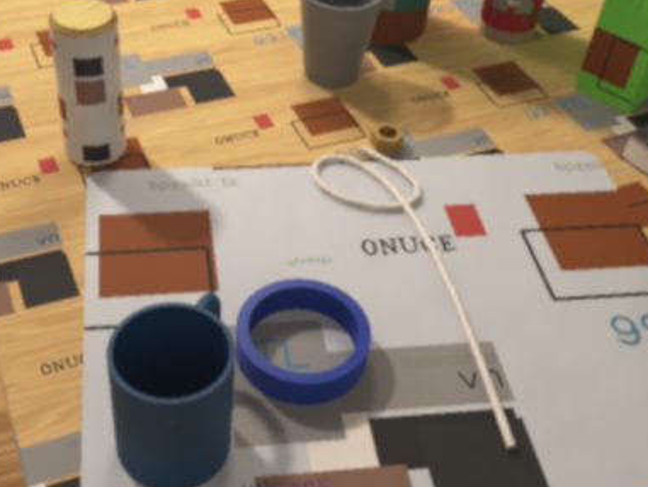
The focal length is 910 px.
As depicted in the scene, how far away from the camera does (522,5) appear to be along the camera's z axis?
92.4cm

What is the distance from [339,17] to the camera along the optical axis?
806 millimetres

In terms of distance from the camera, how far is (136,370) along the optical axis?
0.561 metres

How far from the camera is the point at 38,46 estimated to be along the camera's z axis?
0.879 meters
